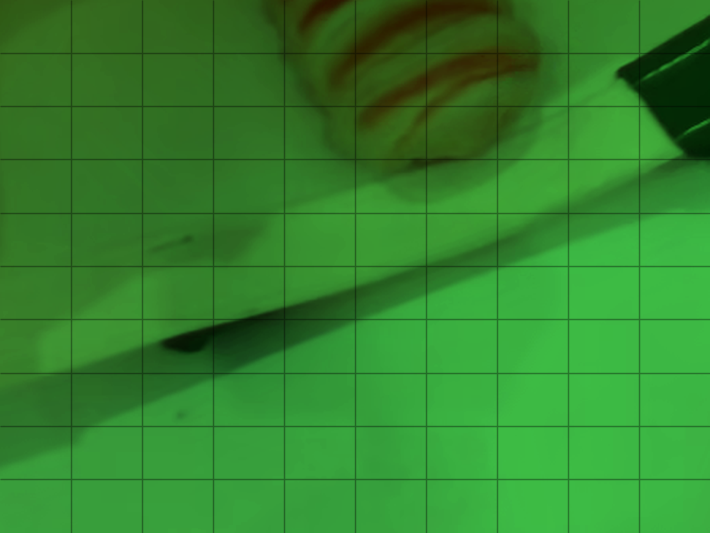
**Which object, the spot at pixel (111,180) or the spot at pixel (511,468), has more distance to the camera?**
spot at pixel (111,180)

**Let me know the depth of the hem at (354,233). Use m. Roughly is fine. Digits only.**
0.25

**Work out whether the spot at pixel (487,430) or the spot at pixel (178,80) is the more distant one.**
spot at pixel (178,80)

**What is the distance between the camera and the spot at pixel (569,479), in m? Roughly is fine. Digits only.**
0.22

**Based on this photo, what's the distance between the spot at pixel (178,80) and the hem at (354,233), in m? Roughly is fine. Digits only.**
0.08

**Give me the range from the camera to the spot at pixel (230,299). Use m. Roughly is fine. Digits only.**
0.25

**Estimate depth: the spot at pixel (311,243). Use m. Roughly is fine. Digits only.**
0.25

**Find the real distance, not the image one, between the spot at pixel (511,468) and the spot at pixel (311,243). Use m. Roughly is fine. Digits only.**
0.08

